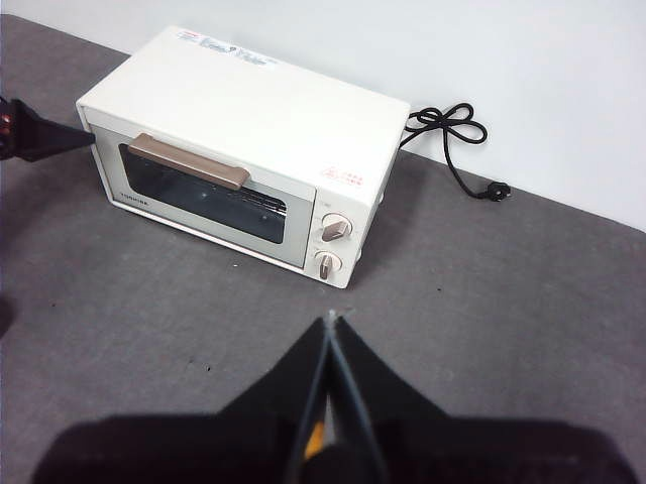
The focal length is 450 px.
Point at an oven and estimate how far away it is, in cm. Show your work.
Position in the image: (261, 101)
Edge pixels: (199, 237), (261, 55)
Apparent size = √((261 − 199)² + (237 − 55)²) = 192 px
Actual size ≈ 27.0 cm
Depth = focal length × actual size / apparent size = 450 × 27.0 / 192 = 63.3 cm
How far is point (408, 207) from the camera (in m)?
0.79
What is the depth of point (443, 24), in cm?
69.6
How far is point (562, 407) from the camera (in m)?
0.60
